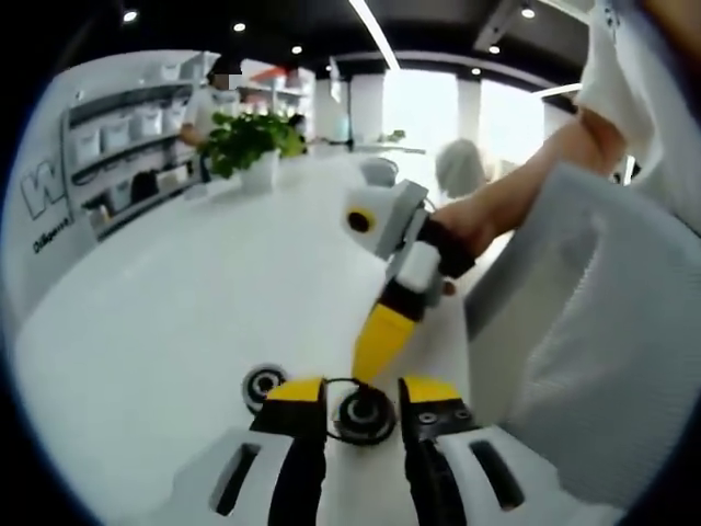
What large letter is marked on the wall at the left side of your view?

A large letter W is marked on the wall.

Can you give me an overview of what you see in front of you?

My yellow-tipped gripper jaws are around a round black object on a white table, with a similar one to the left. An arm reaches in from the right holding a grey, black and yellow device whose tip is near the object. Farther back there are a leafy green plant in a white pot, shelves, a person and bright windows.

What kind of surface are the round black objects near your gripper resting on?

A smooth white tabletop

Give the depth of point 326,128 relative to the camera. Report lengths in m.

4.457m

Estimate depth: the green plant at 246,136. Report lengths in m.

0.580m

